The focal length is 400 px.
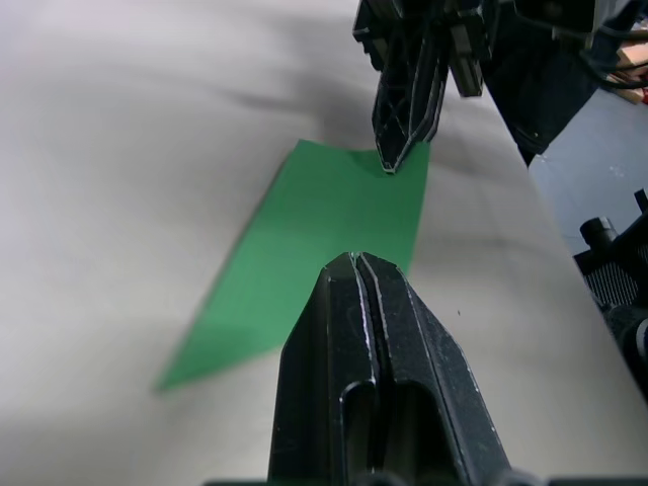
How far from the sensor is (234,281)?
0.524ft

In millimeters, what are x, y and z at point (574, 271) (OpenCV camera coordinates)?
(144, 18, 227)

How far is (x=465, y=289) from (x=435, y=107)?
3.59 inches

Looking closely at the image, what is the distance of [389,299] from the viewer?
72 mm

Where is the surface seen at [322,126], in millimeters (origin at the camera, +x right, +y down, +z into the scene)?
(-1, -69, 239)

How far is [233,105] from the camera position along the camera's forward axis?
0.748 ft

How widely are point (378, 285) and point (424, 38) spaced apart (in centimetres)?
15.4

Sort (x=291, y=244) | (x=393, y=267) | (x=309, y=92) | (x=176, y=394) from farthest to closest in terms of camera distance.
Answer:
1. (x=309, y=92)
2. (x=291, y=244)
3. (x=176, y=394)
4. (x=393, y=267)

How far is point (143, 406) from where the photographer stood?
0.407 feet

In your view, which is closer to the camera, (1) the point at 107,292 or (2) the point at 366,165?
(1) the point at 107,292

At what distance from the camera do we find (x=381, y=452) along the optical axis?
0.063 meters

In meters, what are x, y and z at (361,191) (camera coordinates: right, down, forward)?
(0.020, -0.027, 0.214)

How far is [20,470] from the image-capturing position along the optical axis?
108mm

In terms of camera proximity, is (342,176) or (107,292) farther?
(342,176)

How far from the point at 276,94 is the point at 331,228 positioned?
0.105 metres

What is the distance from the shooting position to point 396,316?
0.069 m

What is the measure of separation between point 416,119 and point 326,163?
2.16 inches

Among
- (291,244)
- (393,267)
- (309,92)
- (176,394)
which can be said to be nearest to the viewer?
(393,267)

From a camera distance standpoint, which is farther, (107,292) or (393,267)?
(107,292)

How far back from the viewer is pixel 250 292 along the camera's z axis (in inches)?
6.25

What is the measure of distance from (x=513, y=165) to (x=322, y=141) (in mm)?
147

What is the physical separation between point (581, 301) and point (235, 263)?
0.604ft

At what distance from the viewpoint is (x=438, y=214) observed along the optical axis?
22.5cm
